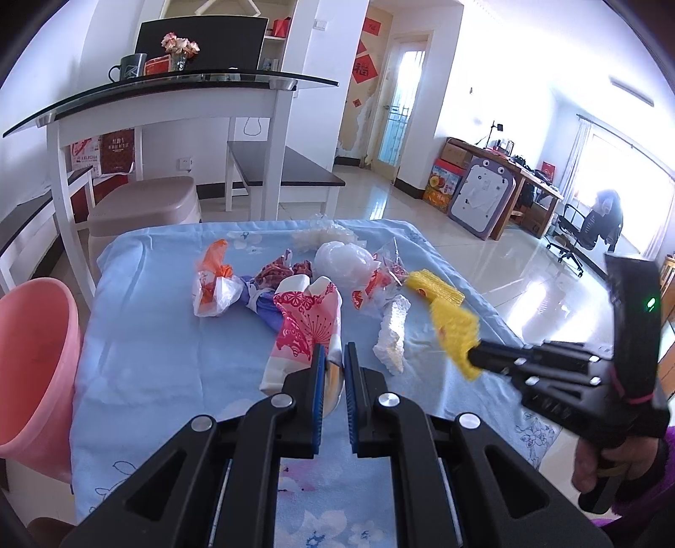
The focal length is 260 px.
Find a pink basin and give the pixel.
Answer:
(36, 371)

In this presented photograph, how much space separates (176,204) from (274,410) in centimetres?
54.7

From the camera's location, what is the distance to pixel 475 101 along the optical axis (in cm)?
196.1

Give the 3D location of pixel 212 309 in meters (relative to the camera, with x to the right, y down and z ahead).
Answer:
(-0.107, 0.021, 0.208)

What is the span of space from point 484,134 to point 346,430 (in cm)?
331.6

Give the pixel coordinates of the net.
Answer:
[456, 333]

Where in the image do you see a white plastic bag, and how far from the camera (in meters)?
(344,263), 0.270 meters

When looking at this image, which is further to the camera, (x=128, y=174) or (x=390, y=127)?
(x=390, y=127)

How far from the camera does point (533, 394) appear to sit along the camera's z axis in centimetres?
10.8

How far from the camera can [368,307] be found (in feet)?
0.92

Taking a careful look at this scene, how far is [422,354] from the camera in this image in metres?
0.26

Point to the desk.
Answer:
(160, 363)

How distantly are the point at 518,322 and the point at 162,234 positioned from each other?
167.7 centimetres

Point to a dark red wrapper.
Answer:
(281,269)

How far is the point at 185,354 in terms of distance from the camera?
200 mm

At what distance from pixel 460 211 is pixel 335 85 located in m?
2.14

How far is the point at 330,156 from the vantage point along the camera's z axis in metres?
1.87

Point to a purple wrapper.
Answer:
(266, 305)

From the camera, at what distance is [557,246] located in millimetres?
2650

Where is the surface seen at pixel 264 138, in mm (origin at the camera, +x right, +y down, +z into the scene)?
(-467, -964, 1464)

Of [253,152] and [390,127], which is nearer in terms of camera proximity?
[253,152]

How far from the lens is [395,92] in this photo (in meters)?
2.60
